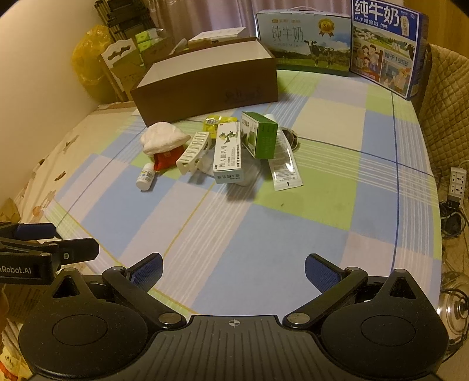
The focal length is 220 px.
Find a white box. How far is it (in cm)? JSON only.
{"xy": [227, 159], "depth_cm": 30.2}
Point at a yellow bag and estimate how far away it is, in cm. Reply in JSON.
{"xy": [96, 40], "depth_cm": 103.8}
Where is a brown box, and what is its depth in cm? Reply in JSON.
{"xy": [228, 74], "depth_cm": 42.0}
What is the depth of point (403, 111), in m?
0.404
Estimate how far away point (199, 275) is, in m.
0.270
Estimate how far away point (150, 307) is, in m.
0.062
